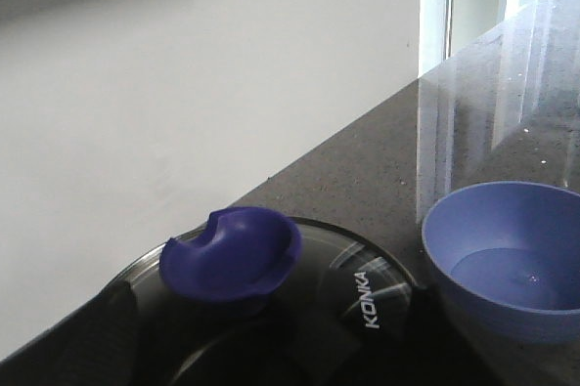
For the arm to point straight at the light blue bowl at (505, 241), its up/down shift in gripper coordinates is 128 mm down.
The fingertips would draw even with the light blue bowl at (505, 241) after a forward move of 281 mm.
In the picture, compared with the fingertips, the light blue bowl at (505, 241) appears higher.
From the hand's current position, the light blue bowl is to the right.
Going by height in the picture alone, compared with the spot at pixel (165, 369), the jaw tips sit higher.
